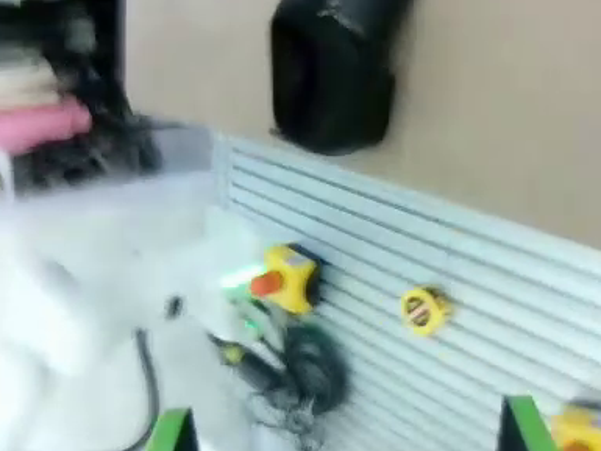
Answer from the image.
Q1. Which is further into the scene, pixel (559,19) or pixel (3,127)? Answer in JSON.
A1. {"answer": "pixel (3,127)"}

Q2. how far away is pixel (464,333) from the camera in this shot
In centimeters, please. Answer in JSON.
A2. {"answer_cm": 65.3}

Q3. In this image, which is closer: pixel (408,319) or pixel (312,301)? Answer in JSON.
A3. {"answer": "pixel (408,319)"}

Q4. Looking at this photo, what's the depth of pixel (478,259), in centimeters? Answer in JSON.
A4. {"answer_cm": 62.0}

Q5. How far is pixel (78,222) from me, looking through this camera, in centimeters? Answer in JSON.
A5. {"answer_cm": 186.8}

